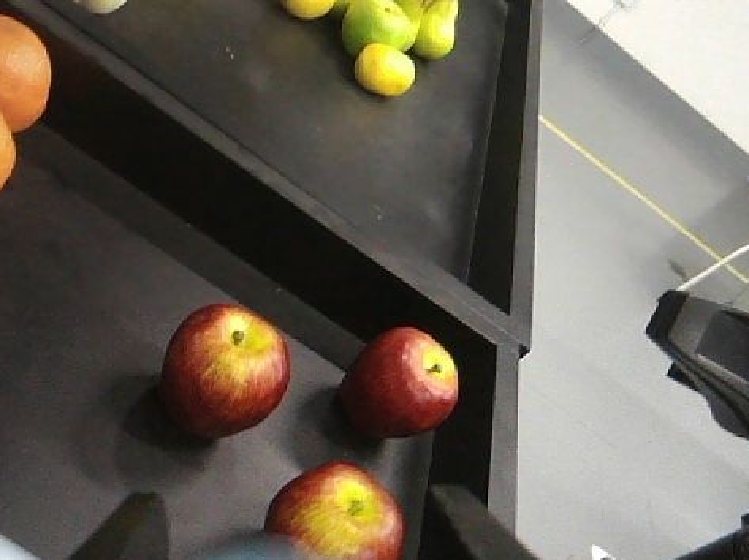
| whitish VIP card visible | false |
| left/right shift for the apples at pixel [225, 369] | left by 3.7 cm |
